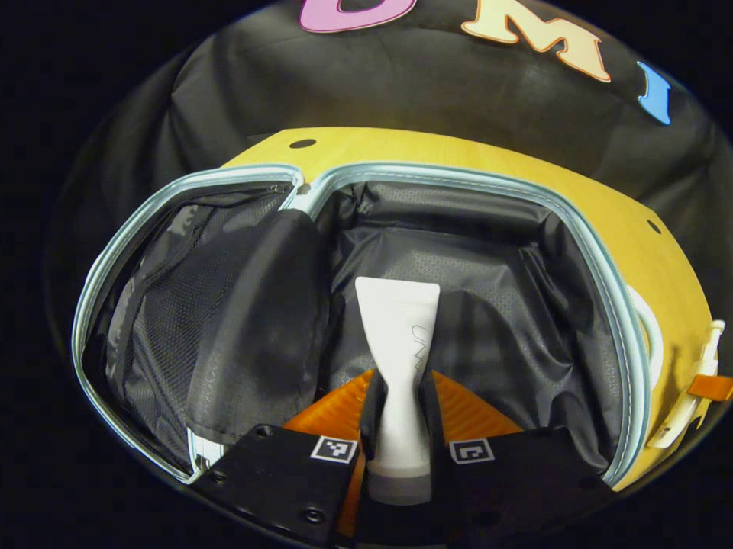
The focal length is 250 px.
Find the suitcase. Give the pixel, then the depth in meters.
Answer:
(608,282), 0.104 meters

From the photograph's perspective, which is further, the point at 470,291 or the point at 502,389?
the point at 470,291

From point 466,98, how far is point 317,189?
1.563 ft

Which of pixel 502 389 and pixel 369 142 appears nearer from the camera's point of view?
pixel 502 389

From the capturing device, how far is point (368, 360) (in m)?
0.145

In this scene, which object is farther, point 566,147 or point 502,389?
point 566,147

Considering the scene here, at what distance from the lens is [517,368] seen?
0.441 feet

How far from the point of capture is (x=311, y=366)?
0.129m

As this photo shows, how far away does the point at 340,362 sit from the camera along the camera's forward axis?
145mm

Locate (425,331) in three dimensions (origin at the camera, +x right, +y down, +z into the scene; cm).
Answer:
(3.6, 4.0, 14.5)

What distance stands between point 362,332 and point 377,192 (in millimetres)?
132

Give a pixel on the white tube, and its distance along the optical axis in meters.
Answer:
[397,335], 0.144 meters

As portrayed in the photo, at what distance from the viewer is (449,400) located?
9.4cm

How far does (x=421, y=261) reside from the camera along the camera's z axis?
192 millimetres

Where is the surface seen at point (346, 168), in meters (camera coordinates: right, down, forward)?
(-0.020, -0.101, 0.190)

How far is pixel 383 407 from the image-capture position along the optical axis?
10.7cm

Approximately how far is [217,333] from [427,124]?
0.588m

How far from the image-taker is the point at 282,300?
12.8 cm

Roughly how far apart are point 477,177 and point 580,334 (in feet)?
0.541
